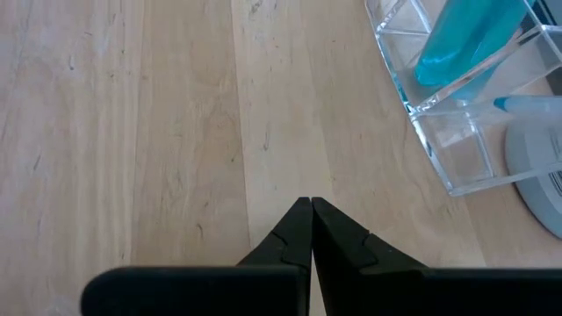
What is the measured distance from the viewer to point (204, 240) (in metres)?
0.12

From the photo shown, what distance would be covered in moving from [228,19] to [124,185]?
0.360 feet

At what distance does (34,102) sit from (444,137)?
0.744 feet

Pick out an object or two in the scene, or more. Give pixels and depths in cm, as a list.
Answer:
- cup (464, 150): 19.6 cm

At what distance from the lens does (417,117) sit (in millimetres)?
191

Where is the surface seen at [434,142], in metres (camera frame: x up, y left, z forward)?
(0.011, -0.101, 0.188)

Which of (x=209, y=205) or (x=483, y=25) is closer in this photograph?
(x=209, y=205)

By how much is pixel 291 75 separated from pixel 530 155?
0.554ft

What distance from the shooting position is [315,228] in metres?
0.09

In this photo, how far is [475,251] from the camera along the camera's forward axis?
0.549 ft

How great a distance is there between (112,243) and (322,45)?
0.16 m

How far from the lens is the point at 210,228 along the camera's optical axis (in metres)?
0.12

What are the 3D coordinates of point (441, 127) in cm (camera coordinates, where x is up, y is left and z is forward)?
(2.2, -11.0, 19.5)

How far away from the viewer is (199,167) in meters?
0.13

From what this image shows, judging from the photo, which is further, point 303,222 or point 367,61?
point 367,61

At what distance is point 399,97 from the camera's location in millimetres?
191

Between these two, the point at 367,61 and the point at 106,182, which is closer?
the point at 106,182

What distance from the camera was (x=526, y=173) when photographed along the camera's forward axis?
7.43 inches
